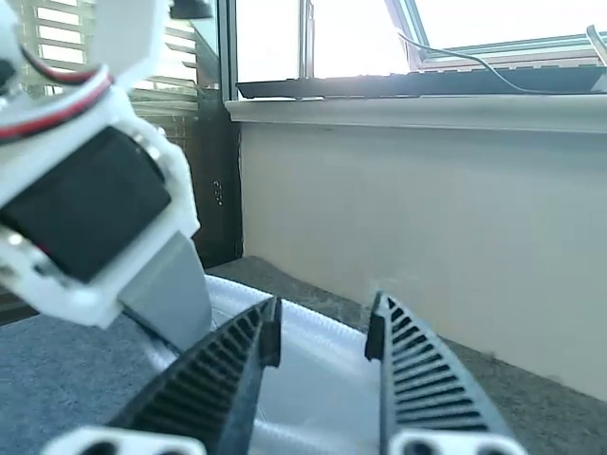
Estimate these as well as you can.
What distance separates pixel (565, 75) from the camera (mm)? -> 367 mm
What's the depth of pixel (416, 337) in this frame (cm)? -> 10.5 cm
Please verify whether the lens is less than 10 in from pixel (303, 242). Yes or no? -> no
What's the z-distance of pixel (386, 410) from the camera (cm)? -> 8.3 cm
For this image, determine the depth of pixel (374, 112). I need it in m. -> 0.477 m
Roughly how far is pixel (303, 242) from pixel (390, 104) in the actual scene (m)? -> 0.232 m
